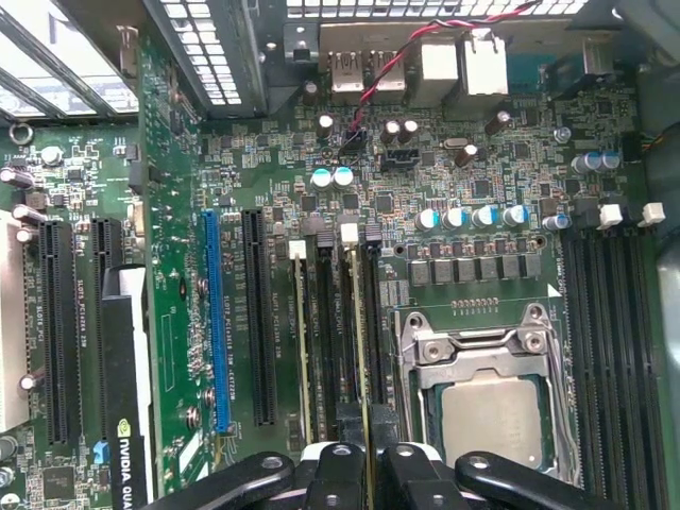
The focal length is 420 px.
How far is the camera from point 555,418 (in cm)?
18.6

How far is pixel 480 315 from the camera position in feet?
0.622

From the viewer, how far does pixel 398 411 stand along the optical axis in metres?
0.183

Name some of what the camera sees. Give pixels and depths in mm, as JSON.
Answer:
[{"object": "green motherboard", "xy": [478, 181], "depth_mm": 192}, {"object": "processor socket", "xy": [489, 393], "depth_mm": 181}]

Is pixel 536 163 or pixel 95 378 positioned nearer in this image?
pixel 95 378

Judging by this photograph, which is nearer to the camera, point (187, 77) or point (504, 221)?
point (187, 77)

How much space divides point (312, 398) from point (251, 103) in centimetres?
12.6

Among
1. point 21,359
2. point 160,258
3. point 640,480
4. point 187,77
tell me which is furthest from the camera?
point 640,480

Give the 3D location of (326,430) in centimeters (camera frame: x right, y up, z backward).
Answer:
(-0.5, -7.1, -17.6)

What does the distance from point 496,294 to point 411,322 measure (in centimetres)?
4.1

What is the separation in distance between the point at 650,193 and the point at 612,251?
39mm

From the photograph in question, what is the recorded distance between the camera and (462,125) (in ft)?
0.638

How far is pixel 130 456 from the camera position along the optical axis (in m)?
0.109

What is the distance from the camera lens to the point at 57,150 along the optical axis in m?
0.178

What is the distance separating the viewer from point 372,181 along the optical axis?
189 millimetres

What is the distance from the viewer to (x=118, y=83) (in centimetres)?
16.0

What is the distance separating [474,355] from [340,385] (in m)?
0.060

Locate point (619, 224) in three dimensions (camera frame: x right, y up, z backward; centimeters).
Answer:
(12.3, 1.6, -18.3)
